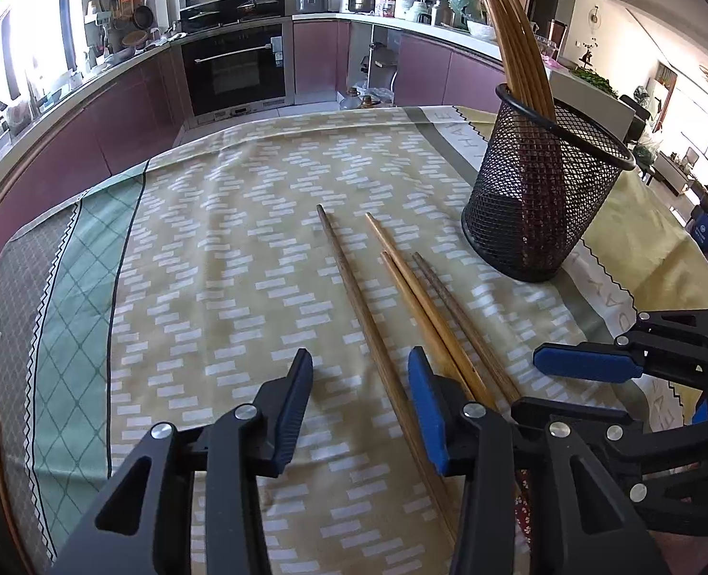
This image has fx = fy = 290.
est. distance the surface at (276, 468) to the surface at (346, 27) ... 228.2 cm
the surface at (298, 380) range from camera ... 9.9 cm
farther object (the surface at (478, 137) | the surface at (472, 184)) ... the surface at (478, 137)
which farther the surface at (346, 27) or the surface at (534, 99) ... the surface at (346, 27)
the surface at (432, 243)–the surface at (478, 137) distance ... 18.0 cm
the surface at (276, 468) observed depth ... 6.5 cm
